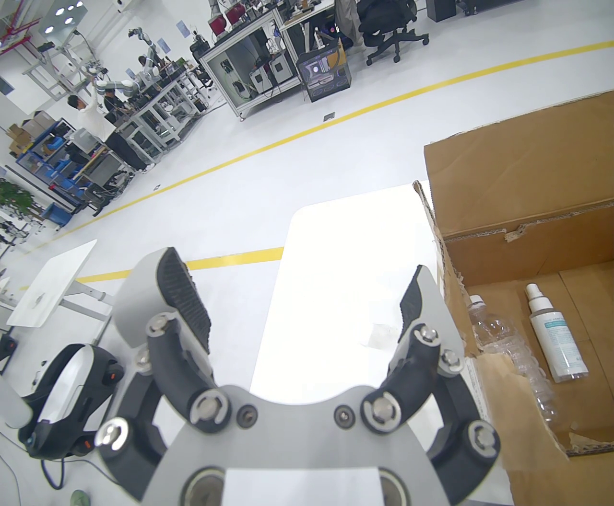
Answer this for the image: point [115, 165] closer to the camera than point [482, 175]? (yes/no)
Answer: No.
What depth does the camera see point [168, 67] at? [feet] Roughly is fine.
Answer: Around 14 ft.
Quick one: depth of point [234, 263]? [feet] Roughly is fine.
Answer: Around 5 ft.
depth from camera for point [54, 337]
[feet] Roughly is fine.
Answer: Around 8 ft.
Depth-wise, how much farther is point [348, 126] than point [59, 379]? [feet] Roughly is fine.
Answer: Around 2 ft.
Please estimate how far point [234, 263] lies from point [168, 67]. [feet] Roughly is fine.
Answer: Around 17 ft.
